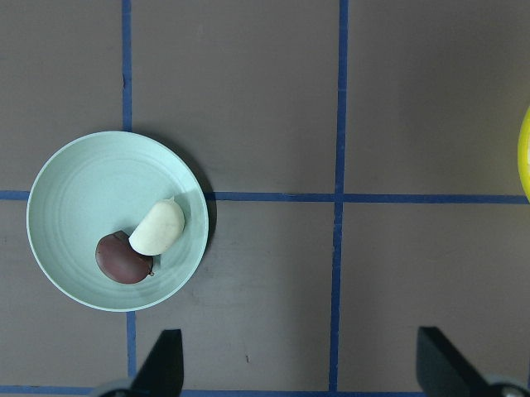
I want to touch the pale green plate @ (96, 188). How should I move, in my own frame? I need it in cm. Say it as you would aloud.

Left: twenty-one centimetres, up: four centimetres, forward: twenty-nine centimetres.

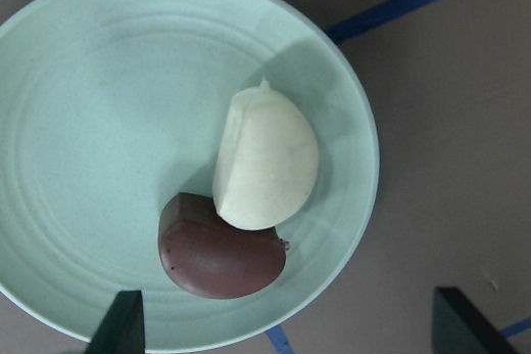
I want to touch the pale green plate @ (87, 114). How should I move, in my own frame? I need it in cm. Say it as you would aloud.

Left: nine centimetres, up: six centimetres, forward: seven centimetres.

